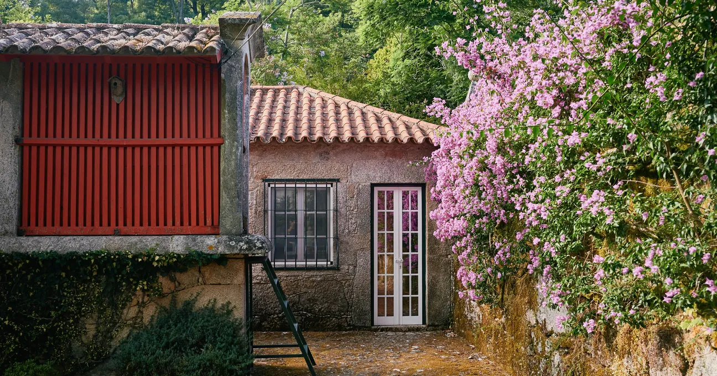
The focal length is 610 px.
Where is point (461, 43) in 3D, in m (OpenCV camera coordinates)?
(1.11, -1.56, 6.61)

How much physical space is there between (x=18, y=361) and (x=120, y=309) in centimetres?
103

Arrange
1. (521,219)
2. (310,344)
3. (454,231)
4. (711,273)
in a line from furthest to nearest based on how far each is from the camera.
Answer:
1. (310,344)
2. (454,231)
3. (521,219)
4. (711,273)

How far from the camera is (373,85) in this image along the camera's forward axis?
54.4 feet

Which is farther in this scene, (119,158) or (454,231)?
(454,231)

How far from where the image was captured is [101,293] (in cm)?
617

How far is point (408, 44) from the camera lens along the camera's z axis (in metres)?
17.0

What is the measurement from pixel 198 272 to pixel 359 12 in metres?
12.6

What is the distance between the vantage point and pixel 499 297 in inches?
290

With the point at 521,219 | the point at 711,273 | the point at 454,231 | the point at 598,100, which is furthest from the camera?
the point at 454,231

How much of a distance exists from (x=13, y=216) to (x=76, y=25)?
237cm

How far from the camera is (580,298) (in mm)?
5070

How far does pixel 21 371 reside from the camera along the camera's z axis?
221 inches

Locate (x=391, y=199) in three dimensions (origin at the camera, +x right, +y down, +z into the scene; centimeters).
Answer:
(55, 19, 1013)

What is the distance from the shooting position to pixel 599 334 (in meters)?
4.97

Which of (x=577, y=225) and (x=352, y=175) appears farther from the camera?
(x=352, y=175)

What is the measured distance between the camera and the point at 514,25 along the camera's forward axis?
1219 cm

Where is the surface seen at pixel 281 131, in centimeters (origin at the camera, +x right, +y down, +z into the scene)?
(-123, -91, 979)

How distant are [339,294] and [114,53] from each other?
17.8 feet

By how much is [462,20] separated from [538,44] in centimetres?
998

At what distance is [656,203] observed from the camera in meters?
3.99

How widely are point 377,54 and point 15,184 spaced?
13.2 metres

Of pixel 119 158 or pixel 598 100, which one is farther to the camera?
pixel 119 158
